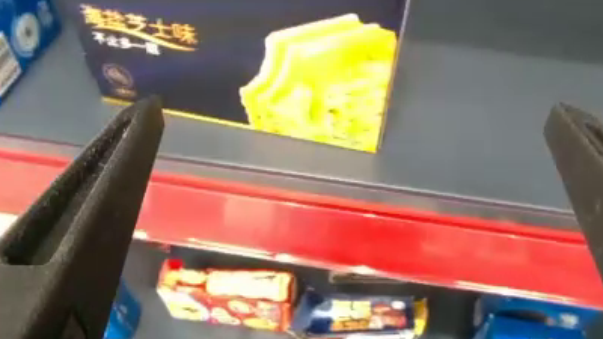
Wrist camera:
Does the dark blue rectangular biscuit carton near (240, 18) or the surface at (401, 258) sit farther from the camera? The surface at (401, 258) sits farther back.
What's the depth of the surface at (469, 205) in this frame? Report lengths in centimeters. The camera is 24.4 centimeters from the surface at (469, 205).
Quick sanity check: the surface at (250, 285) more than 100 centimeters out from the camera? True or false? False.
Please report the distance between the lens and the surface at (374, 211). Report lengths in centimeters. I'd say 24.4 centimeters.
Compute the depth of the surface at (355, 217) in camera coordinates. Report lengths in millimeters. Its depth is about 246 millimeters.
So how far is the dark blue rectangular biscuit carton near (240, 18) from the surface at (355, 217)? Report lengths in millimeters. Just about 109 millimeters.
